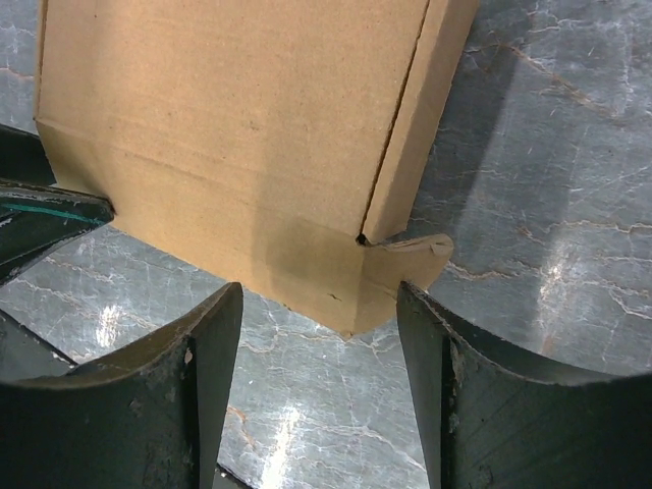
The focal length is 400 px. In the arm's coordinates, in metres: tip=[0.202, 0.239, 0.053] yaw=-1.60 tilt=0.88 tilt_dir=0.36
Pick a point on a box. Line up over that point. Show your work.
Box: at (255, 137)
Spot straight below the gripper: (318, 293)
Gap right in the picture: about -0.018 m
Gap up in the picture: about 0.058 m
Picture right, in the arm's axes = (cos(yaw), sin(yaw)) = (cos(-1.60), sin(-1.60)) = (-0.029, -1.000)
Picture up, in the arm's axes = (-sin(yaw), cos(yaw)) = (1.000, -0.029)
Move = gap right * picture right + gap up * picture up = -0.018 * (-0.029, -1.000) + 0.058 * (1.000, -0.029) = (0.059, 0.016) m
Target = tip + move = (0.202, 0.239) + (0.059, 0.016) = (0.261, 0.255) m
Length of the move = sqrt(0.059^2 + 0.016^2) = 0.061 m
Lined up before moving (within 0.02 m)? 0.061 >= 0.02, so no
